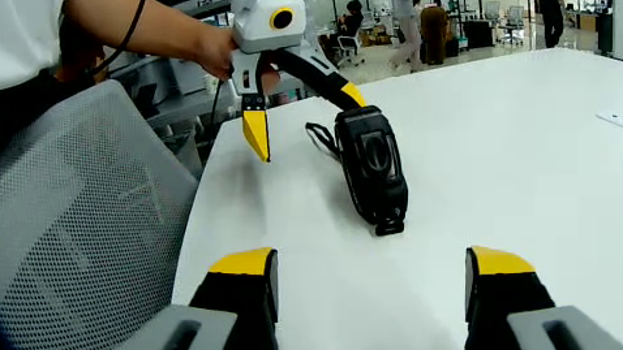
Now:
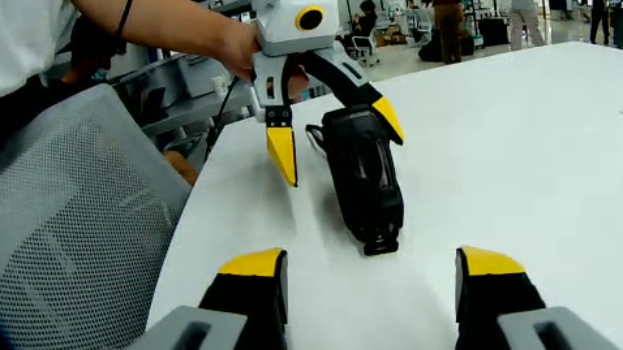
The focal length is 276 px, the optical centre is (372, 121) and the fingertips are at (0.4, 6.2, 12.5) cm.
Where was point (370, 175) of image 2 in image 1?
[382, 166]
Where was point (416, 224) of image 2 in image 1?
[414, 217]
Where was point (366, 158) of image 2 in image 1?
[378, 152]
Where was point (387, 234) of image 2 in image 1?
[395, 217]
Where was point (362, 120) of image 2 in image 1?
[374, 119]
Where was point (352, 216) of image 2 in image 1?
[364, 203]
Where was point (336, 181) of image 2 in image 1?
[351, 173]
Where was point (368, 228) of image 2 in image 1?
[379, 212]
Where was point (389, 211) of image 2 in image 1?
[393, 198]
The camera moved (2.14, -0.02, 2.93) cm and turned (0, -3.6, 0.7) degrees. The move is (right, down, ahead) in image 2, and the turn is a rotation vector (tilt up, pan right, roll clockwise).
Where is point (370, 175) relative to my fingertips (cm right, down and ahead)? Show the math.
Same point in image 1: (382, 166)
Lens distortion: small
With the camera's turn undone = (382, 166) rotated by (0, 3.6, -0.7) degrees = (400, 166)
Parallax in x = 400 - 370 = 30 px
Pixels from centre = 400 - 372 = 28 px
Depth = (focal length * move right - pixels from centre * move ahead) / parallax = (276 * 2.14 - 28 * 2.93) / 30 = (590.64 - 82.04) / 30 = 508.6 / 30 = 17.0 cm
Right of the camera = (x - centre x) * depth / focal length = (370 - 372) * 17.0 / 276 = -0.1 cm
Down from the camera = (y - centre y) * depth / focal length = (175 - 121) * 17.0 / 276 = 3.3 cm
Offset = (right, down, depth) - fingertips = (-0.1, 3.3, 17.0) - (0.4, 6.2, 12.5) = (-0.5, -2.9, 4.5) cm
Is that point where the fingertips would close? no
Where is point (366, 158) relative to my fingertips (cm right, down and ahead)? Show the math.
Same point in image 1: (378, 152)
Lens distortion: small
With the camera's turn undone = (378, 152) rotated by (0, 3.6, -0.7) degrees = (396, 152)
Parallax in x = 396 - 366 = 30 px
Pixels from centre = 396 - 372 = 24 px
Depth = (focal length * move right - pixels from centre * move ahead) / parallax = (276 * 2.14 - 24 * 2.93) / 30 = (590.64 - 70.32) / 30 = 520.32 / 30 = 17.3 cm
Right of the camera = (x - centre x) * depth / focal length = (366 - 372) * 17.3 / 276 = -0.4 cm
Down from the camera = (y - centre y) * depth / focal length = (158 - 121) * 17.3 / 276 = 2.3 cm
Offset = (right, down, depth) - fingertips = (-0.4, 2.3, 17.3) - (0.4, 6.2, 12.5) = (-0.8, -3.9, 4.8) cm
Is that point where the fingertips would close? no
